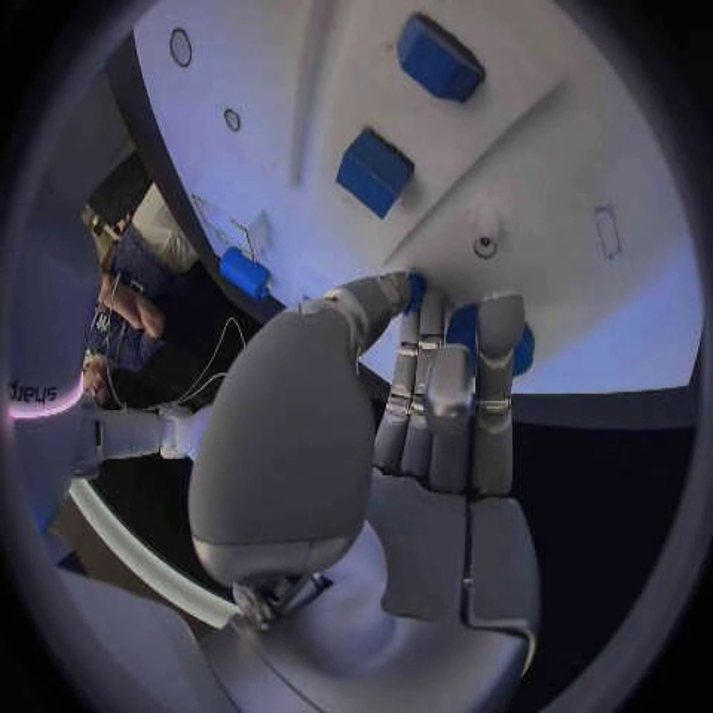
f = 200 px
3D distance between the spot at <416, 278> and the spot at <504, 262> ... 5cm
depth at the spot at <290, 147> ... 7cm
the spot at <275, 216> range from camera ... 13cm
